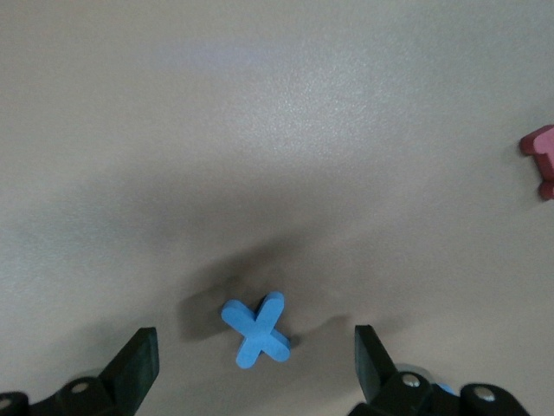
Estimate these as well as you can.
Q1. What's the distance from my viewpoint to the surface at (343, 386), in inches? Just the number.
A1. 6.5

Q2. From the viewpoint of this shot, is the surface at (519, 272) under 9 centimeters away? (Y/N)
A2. N

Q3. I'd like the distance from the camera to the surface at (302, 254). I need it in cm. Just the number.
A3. 15.6

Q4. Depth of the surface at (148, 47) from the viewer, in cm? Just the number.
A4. 14.2

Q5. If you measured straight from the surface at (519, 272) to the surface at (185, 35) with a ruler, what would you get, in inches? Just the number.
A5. 7.4

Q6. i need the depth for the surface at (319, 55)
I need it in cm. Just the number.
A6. 14.4

